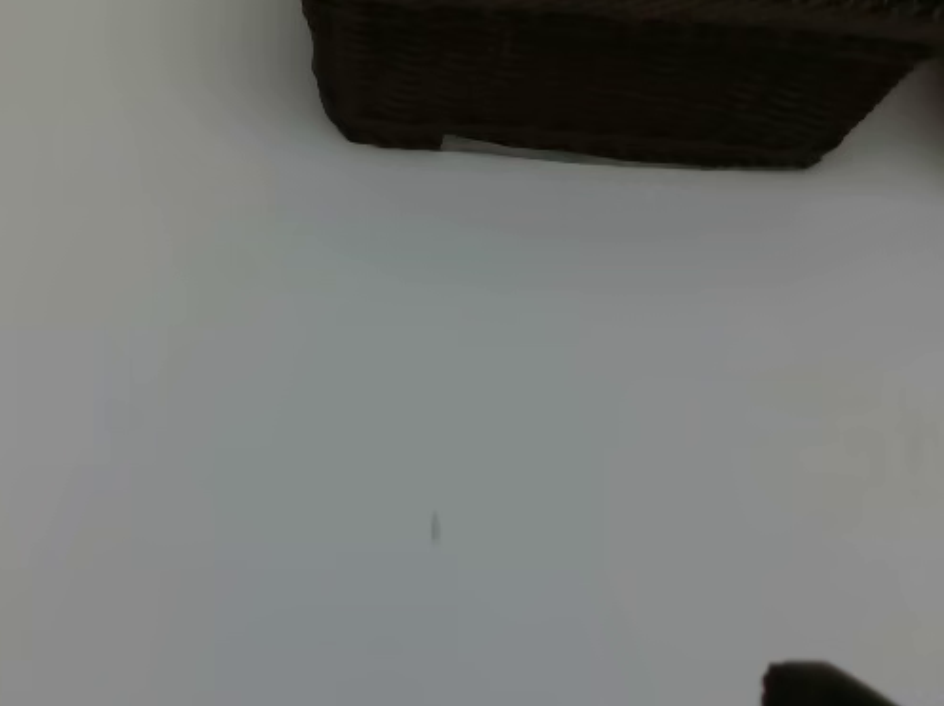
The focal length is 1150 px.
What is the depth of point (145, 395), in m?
0.44
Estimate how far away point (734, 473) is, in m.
0.44
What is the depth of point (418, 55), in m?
0.47
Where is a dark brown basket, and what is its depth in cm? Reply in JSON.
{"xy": [603, 76], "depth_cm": 48.1}
